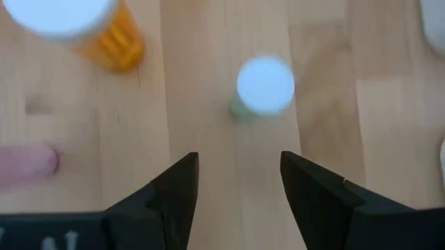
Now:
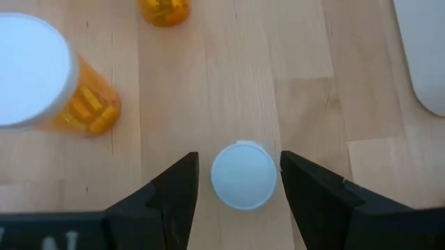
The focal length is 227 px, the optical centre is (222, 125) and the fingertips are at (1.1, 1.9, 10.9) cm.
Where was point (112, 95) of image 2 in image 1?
[138, 33]
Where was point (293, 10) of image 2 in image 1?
out of view
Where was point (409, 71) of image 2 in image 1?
[421, 10]
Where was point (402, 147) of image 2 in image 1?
[407, 88]
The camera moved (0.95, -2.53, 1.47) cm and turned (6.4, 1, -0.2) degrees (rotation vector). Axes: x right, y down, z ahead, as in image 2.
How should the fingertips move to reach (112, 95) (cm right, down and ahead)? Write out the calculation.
Match in image 1: (138, 33)
Lens distortion: small
With the camera's turn undone = (138, 33) rotated by (-6.4, -1, 0.2) degrees = (137, 61)
Disparity in y = 61 - 95 = -34 px
Pixels from centre = 61 - 125 = -64 px
Depth = (focal length * move down - pixels from centre * move ahead) / disparity = (227 * (-2.53) - (-64) * 1.47) / (-34) = (-574.31 - (-94.08)) / (-34) = -480.23 / (-34) = 14.1 cm
Right of the camera = (x - centre x) * depth / focal length = (112 - 222) * 14.1 / 227 = -6.8 cm
Down from the camera = (y - centre y) * depth / focal length = (95 - 125) * 14.1 / 227 = -1.9 cm
From the fingertips = (right, down, depth) - fingertips = (-6.8, -1.9, 14.1) - (1.1, 1.9, 10.9) = (-7.9, -3.8, 3.2) cm
Between the fingers? no
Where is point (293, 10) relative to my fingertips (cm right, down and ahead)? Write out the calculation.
Match in image 1: out of view, so can't triangulate
Depth: about 18.2 cm
Right of the camera: about 5.8 cm
Down from the camera: about -9.4 cm
From the fingertips = (right, down, depth) - fingertips = (5.8, -9.4, 18.2) - (1.1, 1.9, 10.9) = (4.7, -11.3, 7.3) cm
Between the fingers? no
